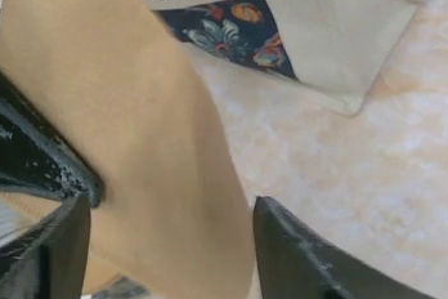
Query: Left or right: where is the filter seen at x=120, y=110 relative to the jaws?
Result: left
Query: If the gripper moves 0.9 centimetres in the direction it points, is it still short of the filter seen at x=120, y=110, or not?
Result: yes
